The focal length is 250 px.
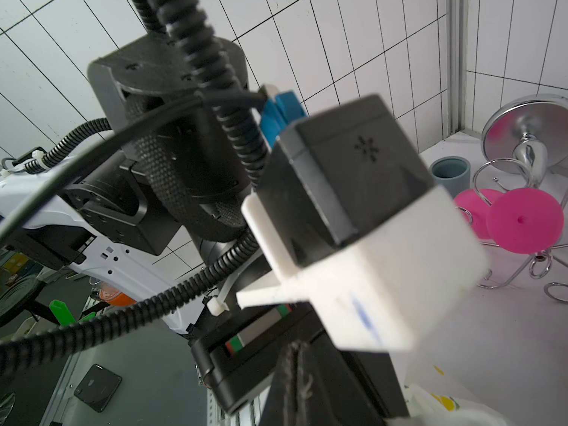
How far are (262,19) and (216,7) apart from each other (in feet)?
0.28

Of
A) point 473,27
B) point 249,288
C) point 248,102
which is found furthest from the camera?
point 473,27

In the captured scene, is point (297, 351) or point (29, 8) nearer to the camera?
point (297, 351)

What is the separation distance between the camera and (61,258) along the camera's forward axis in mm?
338

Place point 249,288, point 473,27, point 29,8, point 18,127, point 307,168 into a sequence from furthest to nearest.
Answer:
point 473,27
point 18,127
point 29,8
point 249,288
point 307,168

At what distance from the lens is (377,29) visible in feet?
1.86

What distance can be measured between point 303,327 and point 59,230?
0.37 m

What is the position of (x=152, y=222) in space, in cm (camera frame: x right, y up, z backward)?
(-9.4, -0.7, -18.6)

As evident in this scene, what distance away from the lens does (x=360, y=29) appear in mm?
561

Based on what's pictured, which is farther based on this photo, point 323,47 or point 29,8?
point 323,47

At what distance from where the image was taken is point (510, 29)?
19.28 inches

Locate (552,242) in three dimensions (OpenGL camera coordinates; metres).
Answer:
(0.323, -0.033, -0.287)

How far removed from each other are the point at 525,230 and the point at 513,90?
415 mm

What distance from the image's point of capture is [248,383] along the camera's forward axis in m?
0.10

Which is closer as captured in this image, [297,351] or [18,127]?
[297,351]

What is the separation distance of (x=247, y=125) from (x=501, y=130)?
0.64 metres

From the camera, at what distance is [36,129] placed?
1.682 ft

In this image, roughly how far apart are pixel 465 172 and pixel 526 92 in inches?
8.26

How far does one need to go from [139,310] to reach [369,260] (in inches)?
4.08

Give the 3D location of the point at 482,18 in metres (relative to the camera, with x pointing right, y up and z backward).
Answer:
(0.435, 0.396, -0.534)

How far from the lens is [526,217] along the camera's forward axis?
0.30 m

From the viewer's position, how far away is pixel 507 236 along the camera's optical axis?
308mm

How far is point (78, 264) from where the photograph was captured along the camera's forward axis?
346mm
